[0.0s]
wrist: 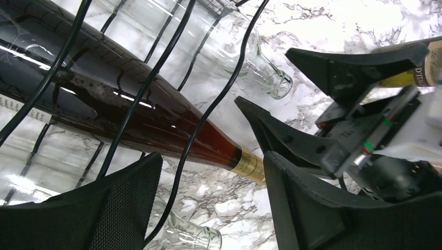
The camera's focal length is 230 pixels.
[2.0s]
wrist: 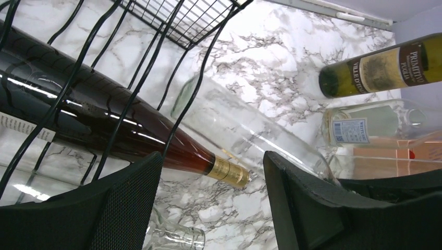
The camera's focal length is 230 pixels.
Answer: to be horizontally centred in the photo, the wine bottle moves left.
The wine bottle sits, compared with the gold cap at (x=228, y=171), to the right in the photo.
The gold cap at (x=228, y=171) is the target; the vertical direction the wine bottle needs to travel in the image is down.
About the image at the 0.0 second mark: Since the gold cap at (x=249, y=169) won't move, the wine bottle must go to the right in the image to meet it.
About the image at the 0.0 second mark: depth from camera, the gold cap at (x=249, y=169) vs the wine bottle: farther
